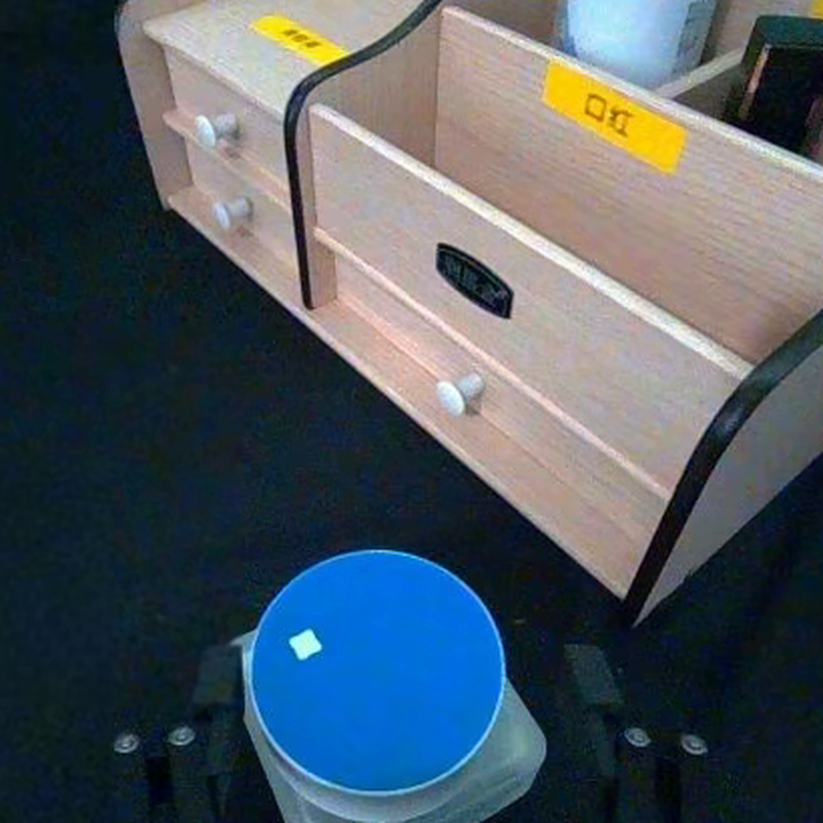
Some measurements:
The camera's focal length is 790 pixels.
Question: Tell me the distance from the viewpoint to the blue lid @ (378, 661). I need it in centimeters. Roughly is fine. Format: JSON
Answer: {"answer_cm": 17}

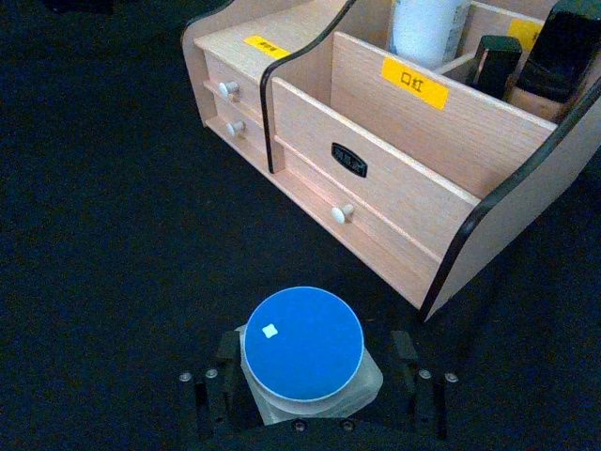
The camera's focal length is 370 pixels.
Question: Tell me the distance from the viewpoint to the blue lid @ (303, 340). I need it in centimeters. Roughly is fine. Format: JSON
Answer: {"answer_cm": 17}

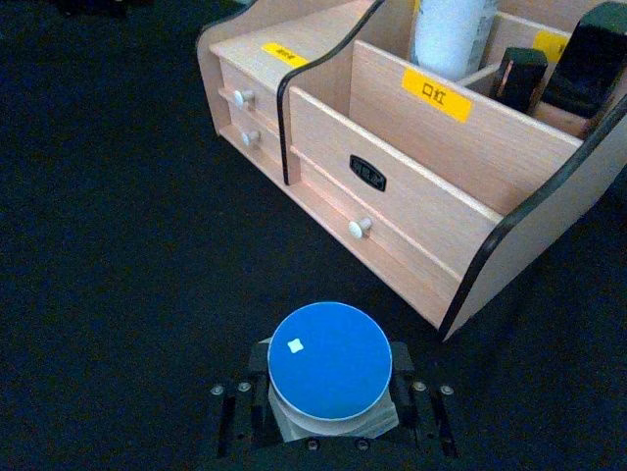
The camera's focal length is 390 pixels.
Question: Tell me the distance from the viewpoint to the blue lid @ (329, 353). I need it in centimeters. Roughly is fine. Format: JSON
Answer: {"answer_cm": 15}

